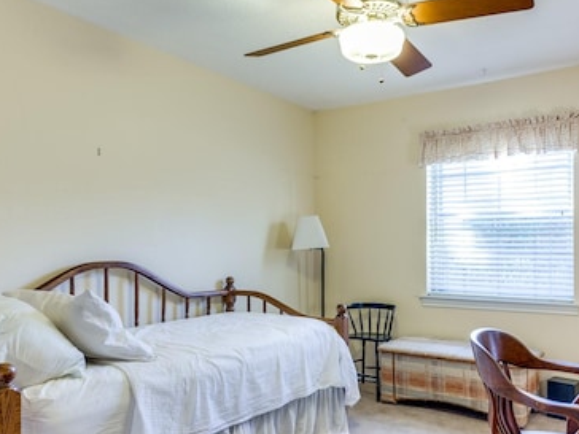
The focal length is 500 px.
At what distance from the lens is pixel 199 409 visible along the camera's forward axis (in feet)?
7.25

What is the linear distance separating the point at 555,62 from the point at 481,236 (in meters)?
1.36

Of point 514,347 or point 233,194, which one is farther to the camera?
point 233,194

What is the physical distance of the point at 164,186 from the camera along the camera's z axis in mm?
3533

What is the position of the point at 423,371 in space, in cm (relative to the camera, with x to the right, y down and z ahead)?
(101, 115, 359)

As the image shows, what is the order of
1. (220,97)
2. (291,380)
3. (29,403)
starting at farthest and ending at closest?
1. (220,97)
2. (291,380)
3. (29,403)

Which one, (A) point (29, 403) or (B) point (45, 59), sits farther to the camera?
(B) point (45, 59)

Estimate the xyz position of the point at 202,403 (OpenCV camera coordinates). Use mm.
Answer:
(-385, 843, 2229)

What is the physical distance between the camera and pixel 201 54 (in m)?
3.58

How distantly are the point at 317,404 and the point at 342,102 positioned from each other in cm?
273

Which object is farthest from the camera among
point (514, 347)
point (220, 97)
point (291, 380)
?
point (220, 97)

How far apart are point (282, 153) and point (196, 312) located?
1656 millimetres

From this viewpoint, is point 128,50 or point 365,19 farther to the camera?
point 128,50

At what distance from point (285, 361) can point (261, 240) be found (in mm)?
1657

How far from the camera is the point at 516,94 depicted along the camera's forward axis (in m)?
3.78

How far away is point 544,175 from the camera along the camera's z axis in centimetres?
364

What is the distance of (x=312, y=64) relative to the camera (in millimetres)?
3658

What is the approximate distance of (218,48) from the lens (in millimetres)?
3443

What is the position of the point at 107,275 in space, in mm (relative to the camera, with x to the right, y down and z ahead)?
(-1097, 367, 3106)

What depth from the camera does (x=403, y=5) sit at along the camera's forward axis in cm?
219

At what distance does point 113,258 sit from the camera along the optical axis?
126 inches

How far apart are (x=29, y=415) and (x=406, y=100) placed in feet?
12.0

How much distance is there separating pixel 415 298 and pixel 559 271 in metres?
1.16
